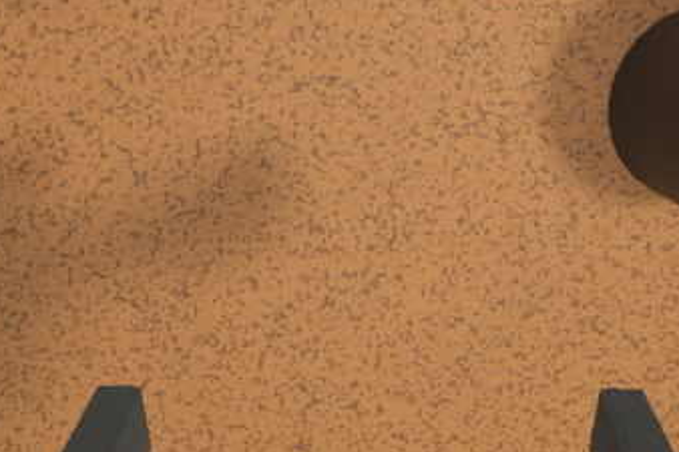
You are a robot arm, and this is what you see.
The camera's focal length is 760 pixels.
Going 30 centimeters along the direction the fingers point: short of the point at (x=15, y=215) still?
no

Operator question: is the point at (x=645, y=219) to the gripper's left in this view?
no

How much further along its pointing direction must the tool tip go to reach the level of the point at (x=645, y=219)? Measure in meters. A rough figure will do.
0.17

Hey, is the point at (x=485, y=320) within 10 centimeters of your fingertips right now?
no

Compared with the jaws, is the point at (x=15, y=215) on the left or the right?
left

